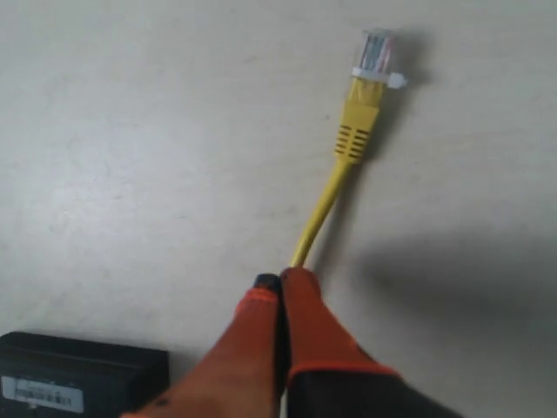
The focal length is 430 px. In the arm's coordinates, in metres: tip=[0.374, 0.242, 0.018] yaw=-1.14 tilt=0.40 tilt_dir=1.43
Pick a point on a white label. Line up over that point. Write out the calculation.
White label: pixel (39, 394)
Spot straight below the gripper: (310, 275)
Offset right in the image ≈ -0.094 m
Offset up in the image ≈ -0.048 m
Image right, in the arm's axes = (cos(yaw), sin(yaw)) = (cos(-1.14), sin(-1.14)) = (0.418, -0.909)
Image up, in the arm's axes = (-sin(yaw), cos(yaw)) = (0.909, 0.418)
Move = offset right * image right + offset up * image up = -0.094 * (0.418, -0.909) + (-0.048) * (0.909, 0.418) = (-0.083, 0.065) m
Goal = tip + move = (0.374, 0.242) + (-0.083, 0.065) = (0.291, 0.307) m
Distance to move = sqrt((-0.083)^2 + 0.065^2) = 0.105 m
Lined up before moving (within 0.02 m)? 0.105 >= 0.02, so no
